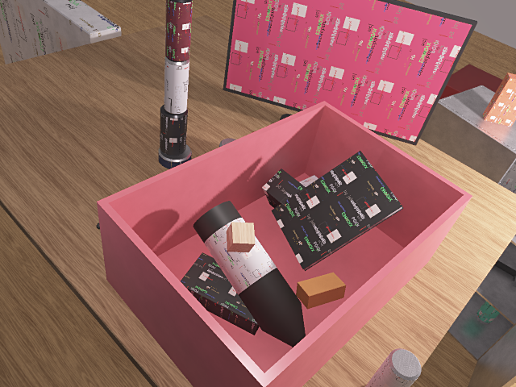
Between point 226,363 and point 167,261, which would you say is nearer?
point 226,363

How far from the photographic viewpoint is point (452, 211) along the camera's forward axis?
2.829ft

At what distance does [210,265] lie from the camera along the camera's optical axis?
35.40 inches

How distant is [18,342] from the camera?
5.214 feet

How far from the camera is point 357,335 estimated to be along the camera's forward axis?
2.907 feet

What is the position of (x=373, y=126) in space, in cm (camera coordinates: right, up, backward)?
(32.5, 18.7, -126.1)

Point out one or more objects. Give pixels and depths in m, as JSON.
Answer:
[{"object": "bottle", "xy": [253, 277], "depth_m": 0.798}, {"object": "can", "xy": [176, 86], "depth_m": 1.003}]

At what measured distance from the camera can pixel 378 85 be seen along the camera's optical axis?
1180mm

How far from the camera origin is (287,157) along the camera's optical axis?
1.096 m

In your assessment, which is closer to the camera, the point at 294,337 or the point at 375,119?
the point at 294,337

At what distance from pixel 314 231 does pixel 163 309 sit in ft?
1.201

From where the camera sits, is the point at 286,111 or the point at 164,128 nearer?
the point at 164,128

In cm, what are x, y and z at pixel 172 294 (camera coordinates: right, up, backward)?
(-12.7, -14.9, -66.1)

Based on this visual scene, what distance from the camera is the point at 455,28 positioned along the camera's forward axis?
1042 millimetres

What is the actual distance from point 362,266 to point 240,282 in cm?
33.8

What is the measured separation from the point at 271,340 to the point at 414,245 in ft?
1.038

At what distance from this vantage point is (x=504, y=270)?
1.802 meters

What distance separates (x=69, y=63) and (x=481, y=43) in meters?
4.171
